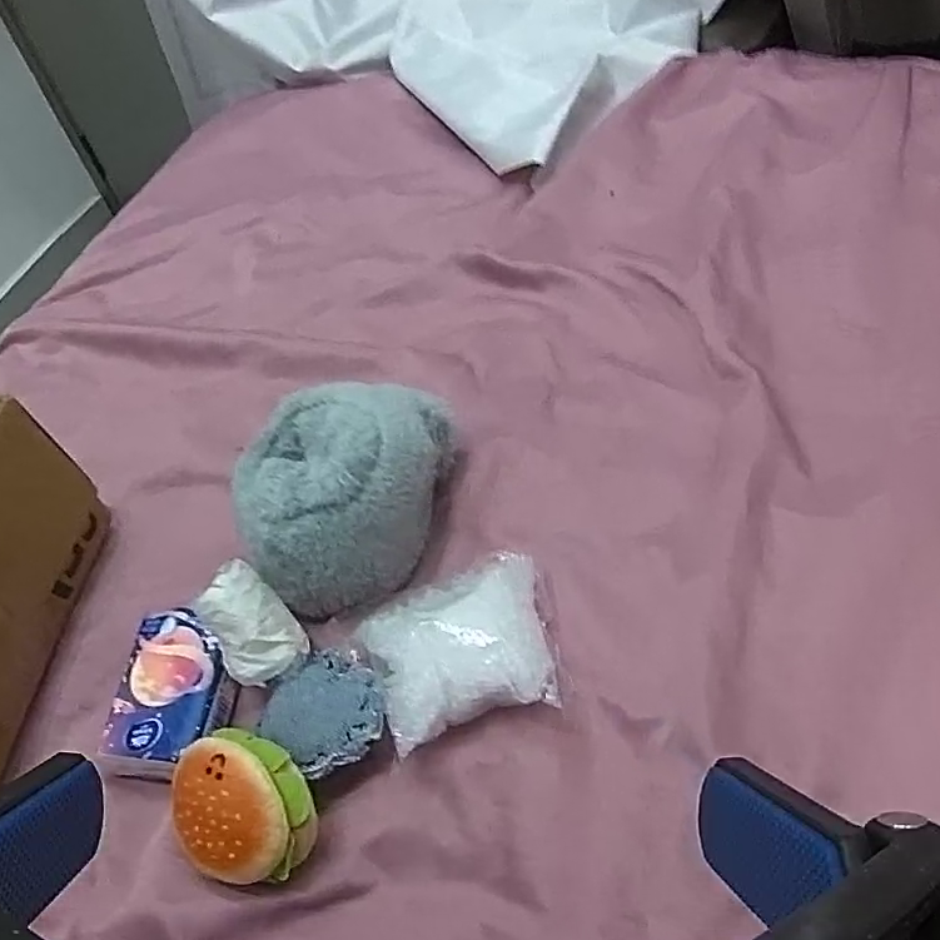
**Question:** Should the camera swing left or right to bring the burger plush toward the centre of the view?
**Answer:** left

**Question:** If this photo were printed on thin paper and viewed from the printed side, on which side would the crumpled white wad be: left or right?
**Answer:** left

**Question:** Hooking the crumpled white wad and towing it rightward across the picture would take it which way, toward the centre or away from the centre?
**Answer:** toward the centre

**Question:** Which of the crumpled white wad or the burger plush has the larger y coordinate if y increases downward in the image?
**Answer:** the burger plush

